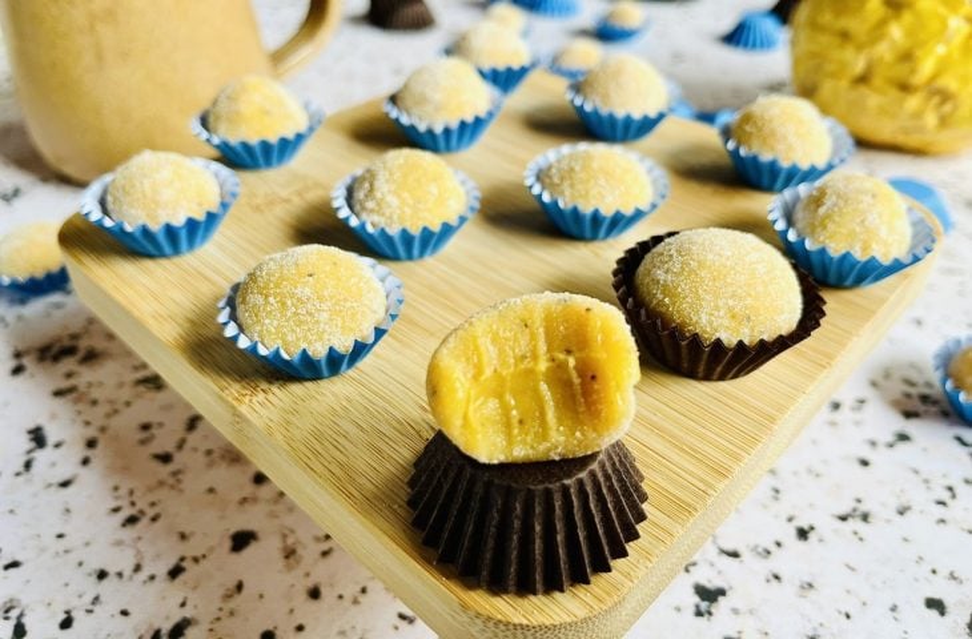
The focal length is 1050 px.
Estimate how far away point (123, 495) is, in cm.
22.6
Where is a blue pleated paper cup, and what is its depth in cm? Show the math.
Location: (302, 356)
Edges: (237, 348), (397, 318)
Size in pixels = √((397 − 237)² + (348 − 318)²) = 163 px
Real size ≈ 3.3 cm
Depth = focal length × real size ÷ size in pixels = 1050 × 3.3 ÷ 163 = 21.3 cm
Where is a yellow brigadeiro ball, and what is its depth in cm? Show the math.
Location: (535, 378)
Edges: (429, 402), (637, 357)
Size in pixels = √((637 − 429)² + (402 − 357)²) = 213 px
Real size ≈ 3.3 cm
Depth = focal length × real size ÷ size in pixels = 1050 × 3.3 ÷ 213 = 16.3 cm
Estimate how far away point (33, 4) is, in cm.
26.3
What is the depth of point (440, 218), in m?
0.25
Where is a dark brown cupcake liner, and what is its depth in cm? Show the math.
Location: (527, 517)
Edges: (410, 506), (645, 517)
Size in pixels = √((645 − 410)² + (517 − 506)²) = 235 px
Real size ≈ 3.8 cm
Depth = focal length × real size ÷ size in pixels = 1050 × 3.8 ÷ 235 = 17.0 cm
